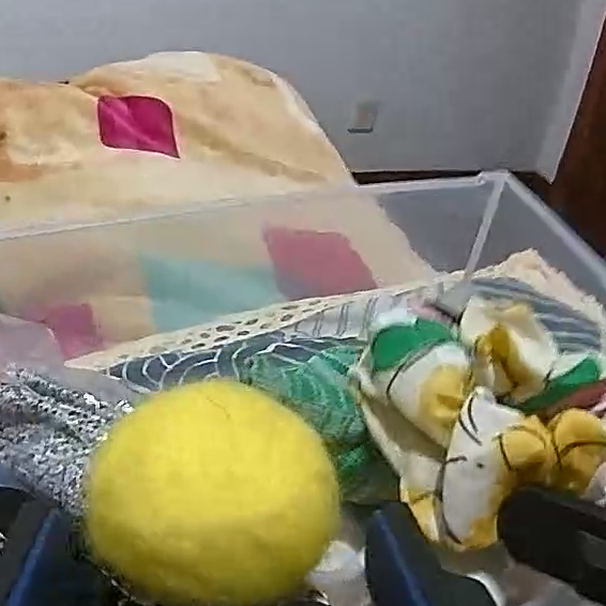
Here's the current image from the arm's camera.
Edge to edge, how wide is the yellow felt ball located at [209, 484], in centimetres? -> ~4.5 cm
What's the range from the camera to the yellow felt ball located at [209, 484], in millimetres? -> ~112 mm
